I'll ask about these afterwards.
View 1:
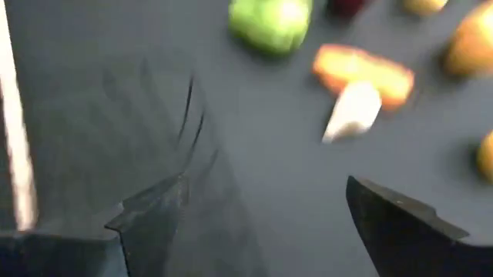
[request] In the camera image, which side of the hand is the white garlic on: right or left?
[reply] right
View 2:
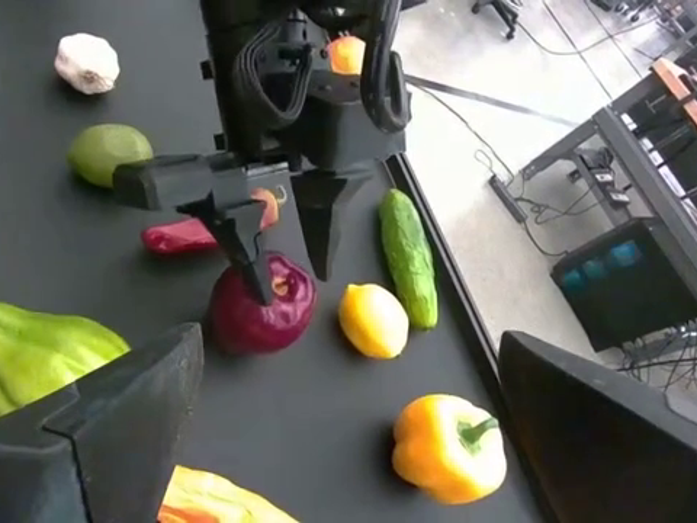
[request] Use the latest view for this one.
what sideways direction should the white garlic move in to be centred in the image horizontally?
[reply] right
